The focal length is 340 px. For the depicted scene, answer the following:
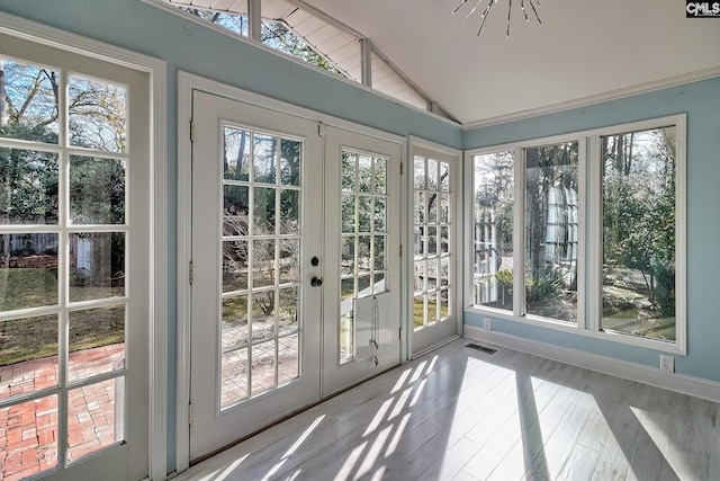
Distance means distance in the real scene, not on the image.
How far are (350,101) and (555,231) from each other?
233 centimetres

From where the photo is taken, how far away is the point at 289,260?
2.31 meters

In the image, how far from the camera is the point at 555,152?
133 inches

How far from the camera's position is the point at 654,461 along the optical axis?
188 centimetres

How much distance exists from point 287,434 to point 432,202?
248 cm

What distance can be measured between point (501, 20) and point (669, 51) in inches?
47.8

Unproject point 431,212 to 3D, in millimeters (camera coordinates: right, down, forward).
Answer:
(741, -292, 3564)

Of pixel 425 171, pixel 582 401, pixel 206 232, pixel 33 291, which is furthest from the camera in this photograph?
pixel 425 171

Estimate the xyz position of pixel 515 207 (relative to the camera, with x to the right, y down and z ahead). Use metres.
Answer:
(1.62, -0.34, 3.58)

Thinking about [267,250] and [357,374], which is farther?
[357,374]

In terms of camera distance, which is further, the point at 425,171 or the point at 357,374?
the point at 425,171

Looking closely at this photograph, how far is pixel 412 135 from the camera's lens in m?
3.23

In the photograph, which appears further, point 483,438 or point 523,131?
point 523,131

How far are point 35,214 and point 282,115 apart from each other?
1363 mm

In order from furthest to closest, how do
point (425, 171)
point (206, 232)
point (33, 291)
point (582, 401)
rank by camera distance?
point (425, 171) > point (582, 401) > point (206, 232) > point (33, 291)

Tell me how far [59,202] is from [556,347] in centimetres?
386

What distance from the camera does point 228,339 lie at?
202cm

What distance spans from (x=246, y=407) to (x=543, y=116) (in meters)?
3.59

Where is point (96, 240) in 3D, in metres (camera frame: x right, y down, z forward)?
(-1.24, 0.00, 1.61)

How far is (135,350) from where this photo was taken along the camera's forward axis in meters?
1.70

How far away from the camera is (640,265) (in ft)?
9.60

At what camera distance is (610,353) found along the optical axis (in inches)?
119

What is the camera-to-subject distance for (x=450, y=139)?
377 cm
